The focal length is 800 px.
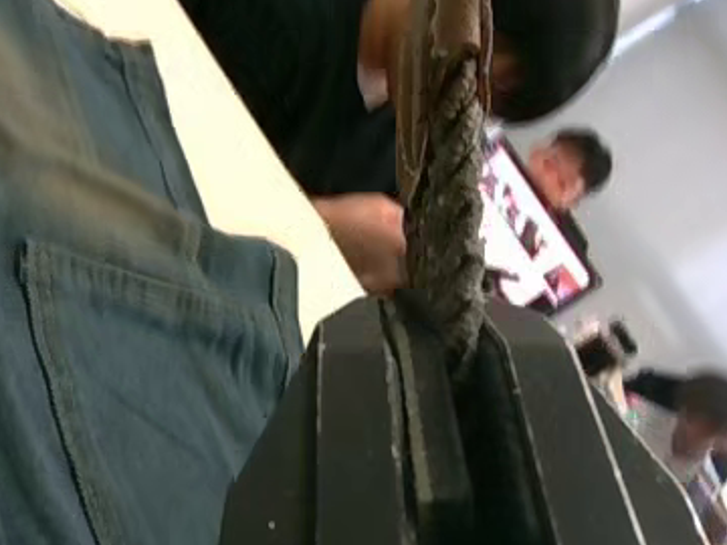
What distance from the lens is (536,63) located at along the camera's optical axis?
91.5 cm

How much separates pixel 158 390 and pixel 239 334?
0.259ft

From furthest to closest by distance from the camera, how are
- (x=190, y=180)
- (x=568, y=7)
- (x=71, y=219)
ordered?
(x=568, y=7) > (x=190, y=180) > (x=71, y=219)

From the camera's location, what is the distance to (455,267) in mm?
75

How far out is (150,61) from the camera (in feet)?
1.689

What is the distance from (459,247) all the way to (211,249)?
32.7cm

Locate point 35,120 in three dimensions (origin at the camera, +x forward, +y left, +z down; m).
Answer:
(0.346, 0.142, -0.066)

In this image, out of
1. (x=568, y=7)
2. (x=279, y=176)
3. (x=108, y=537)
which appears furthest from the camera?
(x=568, y=7)

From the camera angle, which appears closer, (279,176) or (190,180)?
(190,180)

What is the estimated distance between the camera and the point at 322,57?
3.001 ft

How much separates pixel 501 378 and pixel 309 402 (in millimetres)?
17

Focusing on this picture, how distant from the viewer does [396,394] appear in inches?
2.71

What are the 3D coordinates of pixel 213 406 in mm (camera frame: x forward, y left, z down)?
(333, 64, 57)

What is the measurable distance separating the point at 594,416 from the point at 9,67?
1.183ft

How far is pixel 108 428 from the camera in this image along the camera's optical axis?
0.260 meters

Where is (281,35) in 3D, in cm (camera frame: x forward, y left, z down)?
(89.7, 9.2, -26.2)

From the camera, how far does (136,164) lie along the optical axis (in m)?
0.426

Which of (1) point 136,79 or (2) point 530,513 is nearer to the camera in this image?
(2) point 530,513

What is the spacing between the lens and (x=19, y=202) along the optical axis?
27.7 cm

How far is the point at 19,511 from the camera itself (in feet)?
0.656

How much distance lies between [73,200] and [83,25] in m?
0.202

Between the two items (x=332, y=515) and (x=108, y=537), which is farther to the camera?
(x=108, y=537)
